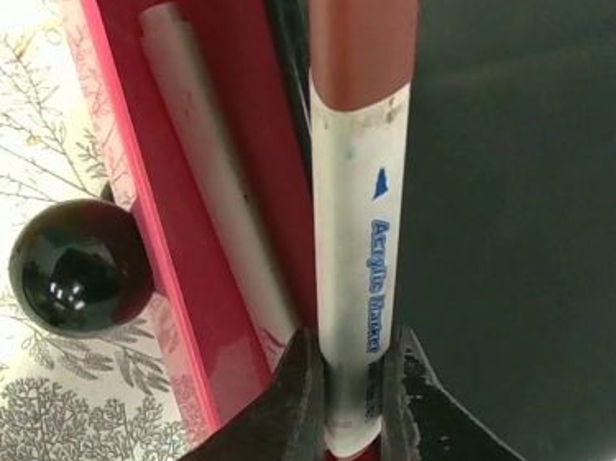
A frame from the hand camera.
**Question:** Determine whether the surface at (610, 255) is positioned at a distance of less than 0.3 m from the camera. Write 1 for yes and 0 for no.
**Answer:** 1

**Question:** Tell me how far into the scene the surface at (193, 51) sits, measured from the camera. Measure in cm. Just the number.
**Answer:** 17.3

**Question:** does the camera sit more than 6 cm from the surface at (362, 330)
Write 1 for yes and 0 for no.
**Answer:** 1

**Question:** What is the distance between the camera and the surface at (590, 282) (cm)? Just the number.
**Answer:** 16.7

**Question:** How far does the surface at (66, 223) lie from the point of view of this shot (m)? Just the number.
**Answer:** 0.153

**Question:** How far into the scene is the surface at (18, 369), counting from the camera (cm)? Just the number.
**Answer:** 30.1

